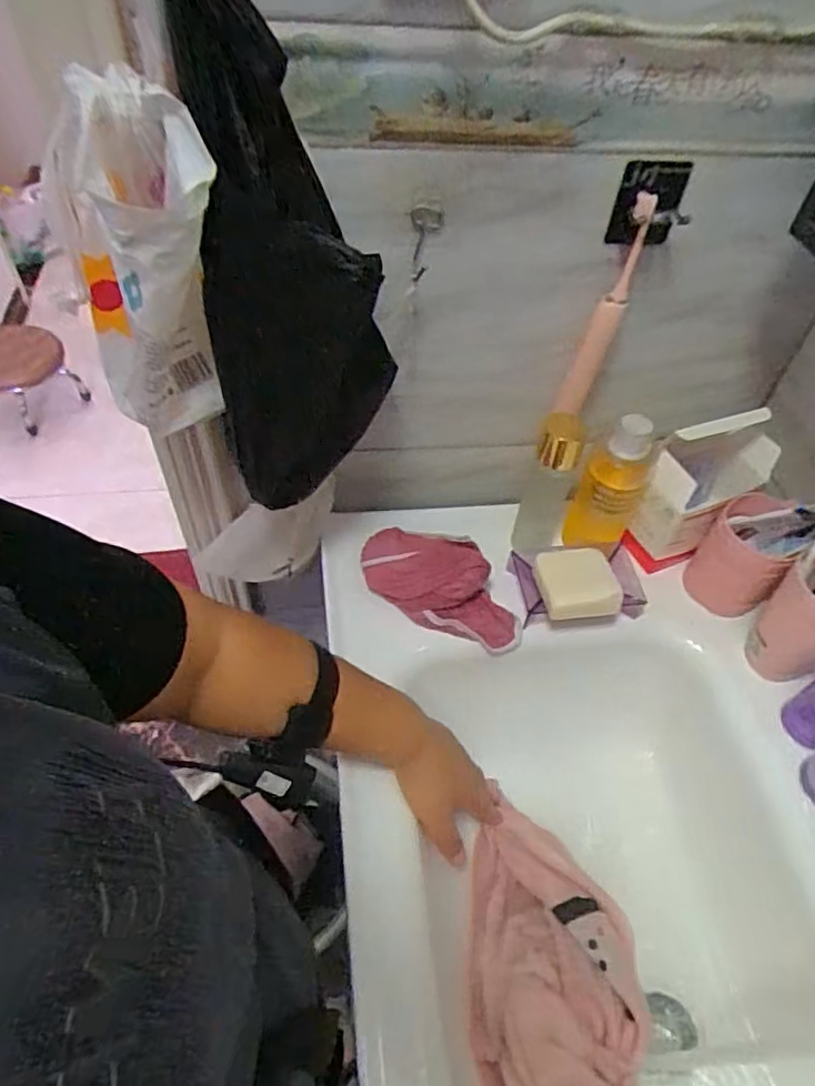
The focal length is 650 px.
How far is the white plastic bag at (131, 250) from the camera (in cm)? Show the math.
Edge pixels: (126, 67), (136, 423)
Real size ≈ 24.3 cm
Apparent size = √((136 − 126)² + (423 − 67)²) = 356 px
Distance from the camera = focal length × real size / apparent size = 650 × 24.3 / 356 = 44.4 cm
